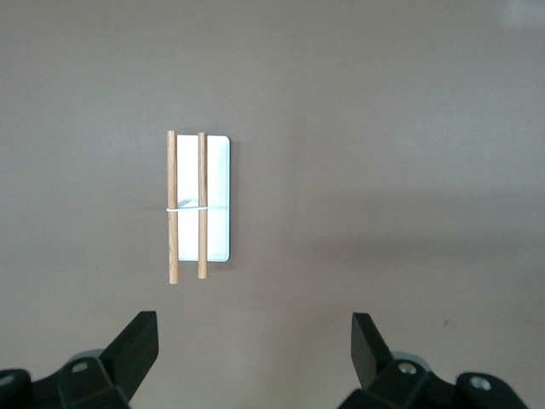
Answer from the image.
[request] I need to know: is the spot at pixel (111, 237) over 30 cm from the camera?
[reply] Yes
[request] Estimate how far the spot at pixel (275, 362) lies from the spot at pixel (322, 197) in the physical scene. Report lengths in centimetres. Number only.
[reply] 35.5
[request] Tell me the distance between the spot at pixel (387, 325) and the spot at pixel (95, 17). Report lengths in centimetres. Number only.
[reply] 81.6
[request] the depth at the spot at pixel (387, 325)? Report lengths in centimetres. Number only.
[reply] 67.1
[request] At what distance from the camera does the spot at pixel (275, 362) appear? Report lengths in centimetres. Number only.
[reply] 68.0
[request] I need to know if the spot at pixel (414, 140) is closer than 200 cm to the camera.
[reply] Yes
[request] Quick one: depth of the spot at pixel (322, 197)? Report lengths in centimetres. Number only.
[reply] 64.0
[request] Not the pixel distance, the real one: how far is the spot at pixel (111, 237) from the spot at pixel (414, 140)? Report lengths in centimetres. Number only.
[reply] 61.7
